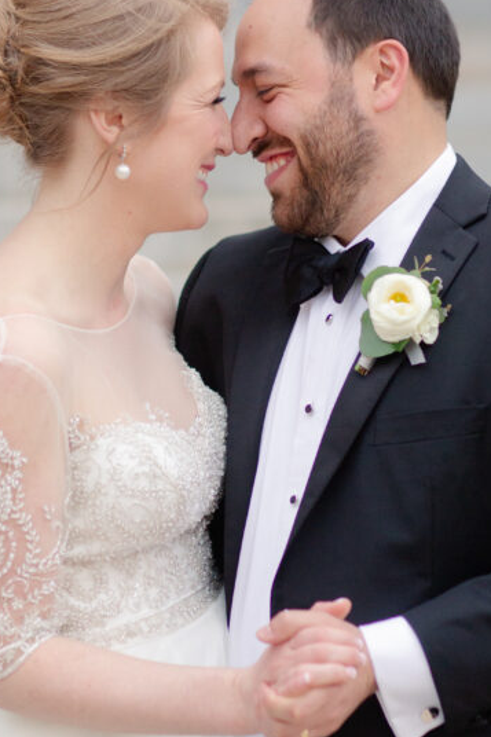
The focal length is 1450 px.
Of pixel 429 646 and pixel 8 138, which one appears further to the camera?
pixel 8 138

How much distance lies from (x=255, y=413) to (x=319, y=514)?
0.96 ft

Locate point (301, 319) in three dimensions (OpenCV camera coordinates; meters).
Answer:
(0.10, -0.09, 2.63)

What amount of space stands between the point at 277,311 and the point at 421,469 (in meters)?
0.52

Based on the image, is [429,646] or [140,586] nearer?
[429,646]

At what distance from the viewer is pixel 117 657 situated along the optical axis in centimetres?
235

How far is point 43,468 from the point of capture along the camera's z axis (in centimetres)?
230

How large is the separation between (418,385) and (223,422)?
542 millimetres

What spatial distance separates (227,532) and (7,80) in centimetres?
90

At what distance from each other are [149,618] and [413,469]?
59 centimetres

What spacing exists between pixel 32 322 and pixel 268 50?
66 centimetres

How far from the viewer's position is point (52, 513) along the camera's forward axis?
2318 millimetres

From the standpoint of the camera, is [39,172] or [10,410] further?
[39,172]

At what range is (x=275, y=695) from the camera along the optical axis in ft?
7.03

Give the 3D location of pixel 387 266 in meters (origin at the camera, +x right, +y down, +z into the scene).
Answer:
(0.24, -0.17, 2.45)

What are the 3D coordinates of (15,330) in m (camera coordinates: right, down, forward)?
(-0.37, -0.06, 2.33)

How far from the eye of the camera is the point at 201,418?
272 centimetres

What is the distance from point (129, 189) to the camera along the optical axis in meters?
2.60

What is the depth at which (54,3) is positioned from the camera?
8.18ft

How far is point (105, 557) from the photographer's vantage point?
2.54m

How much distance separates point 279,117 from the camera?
2.55 metres
